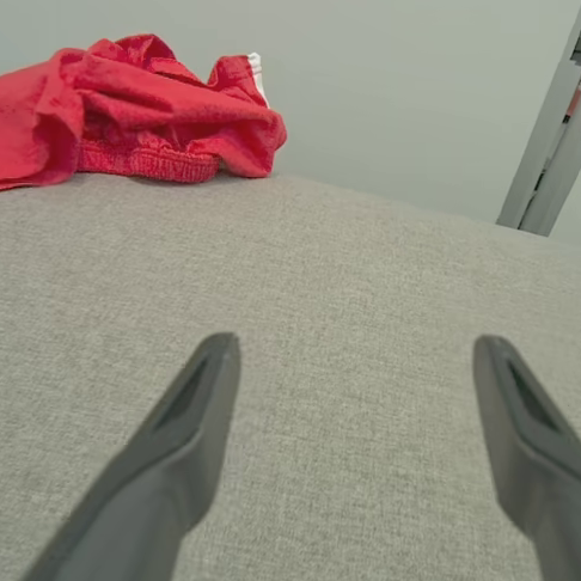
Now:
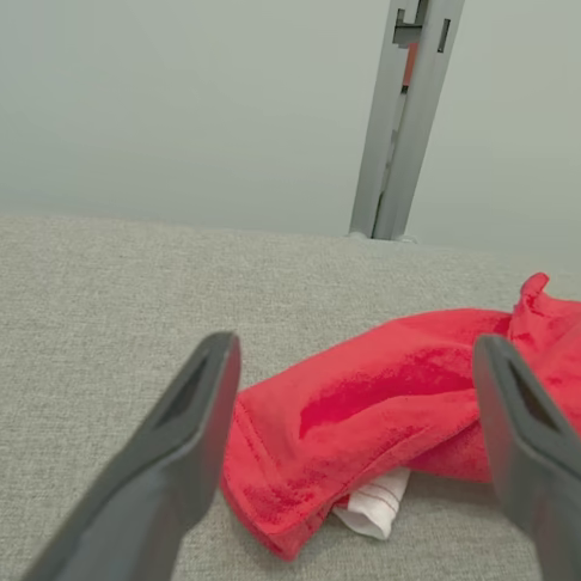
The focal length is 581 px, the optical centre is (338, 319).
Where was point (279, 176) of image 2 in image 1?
[438, 170]
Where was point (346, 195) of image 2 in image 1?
[498, 194]
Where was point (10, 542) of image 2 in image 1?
[260, 381]
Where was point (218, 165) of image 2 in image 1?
[385, 152]
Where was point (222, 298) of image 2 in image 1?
[408, 249]
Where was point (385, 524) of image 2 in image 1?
hidden
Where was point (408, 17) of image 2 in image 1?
out of view
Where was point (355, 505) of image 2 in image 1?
hidden
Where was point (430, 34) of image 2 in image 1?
out of view
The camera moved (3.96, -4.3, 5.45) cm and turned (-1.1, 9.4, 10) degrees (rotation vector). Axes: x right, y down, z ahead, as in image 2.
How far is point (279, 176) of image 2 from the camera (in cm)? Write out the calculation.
Match in image 1: (438, 170)
Lens distortion: small
Without the rotation = (438, 170) rotated by (1.1, -9.4, -10) degrees = (314, 153)
Shift in x = 314 - 279 = 35 px
Pixels from centre = 314 - 338 = -24 px
Depth = (focal length · move right - pixels from centre · move ahead) / shift = (581 · 3.96 - (-24) · 5.45) / 35 = (2300.76 - (-130.8)) / 35 = 2431.56 / 35 = 69.5 cm
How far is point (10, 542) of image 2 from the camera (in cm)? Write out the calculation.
Match in image 1: (260, 381)
Lens distortion: too large to triangulate
Depth ≈ 19.0 cm
